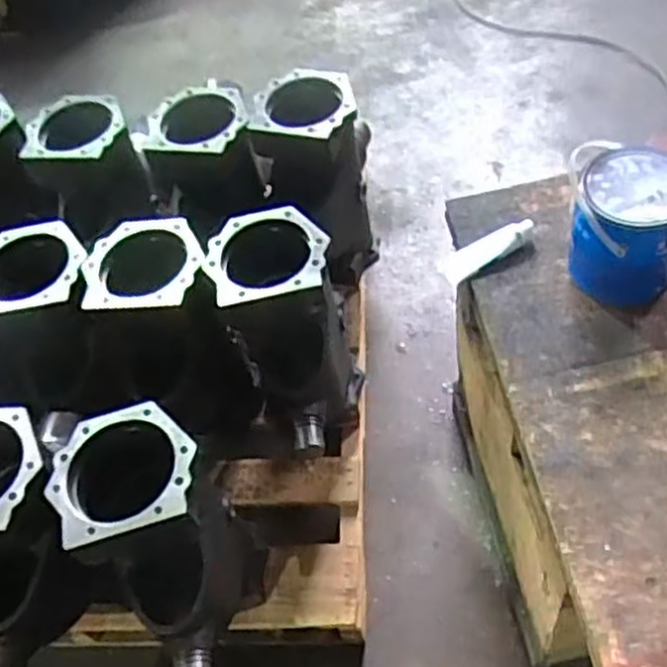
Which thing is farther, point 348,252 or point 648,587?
point 348,252

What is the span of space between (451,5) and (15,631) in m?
2.22

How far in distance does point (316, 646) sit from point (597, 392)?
0.69m

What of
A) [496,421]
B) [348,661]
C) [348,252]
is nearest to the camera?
[496,421]

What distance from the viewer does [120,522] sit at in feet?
3.06

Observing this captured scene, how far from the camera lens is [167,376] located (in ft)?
4.52

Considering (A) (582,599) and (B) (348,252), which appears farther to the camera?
(B) (348,252)

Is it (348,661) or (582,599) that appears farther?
(348,661)

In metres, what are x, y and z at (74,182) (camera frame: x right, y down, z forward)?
(-0.508, -0.296, 1.495)

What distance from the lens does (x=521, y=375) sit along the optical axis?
0.97 meters

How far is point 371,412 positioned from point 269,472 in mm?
292

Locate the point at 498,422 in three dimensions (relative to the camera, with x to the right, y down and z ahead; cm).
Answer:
(24.9, 13.5, 110.6)

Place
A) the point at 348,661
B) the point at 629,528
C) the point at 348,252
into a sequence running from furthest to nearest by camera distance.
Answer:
the point at 348,252
the point at 348,661
the point at 629,528

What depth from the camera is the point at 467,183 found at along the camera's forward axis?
74.97 inches

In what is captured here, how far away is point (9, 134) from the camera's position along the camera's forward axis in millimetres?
1523

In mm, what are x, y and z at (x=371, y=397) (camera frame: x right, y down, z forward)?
(81, 138, 1576)

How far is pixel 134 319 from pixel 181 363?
0.402ft

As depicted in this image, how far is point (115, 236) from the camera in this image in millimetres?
1233

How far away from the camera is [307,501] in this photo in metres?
1.33

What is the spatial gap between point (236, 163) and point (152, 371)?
1.379ft

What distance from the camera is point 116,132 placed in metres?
1.45

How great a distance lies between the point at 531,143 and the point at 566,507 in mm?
1282

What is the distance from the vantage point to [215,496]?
44.40 inches
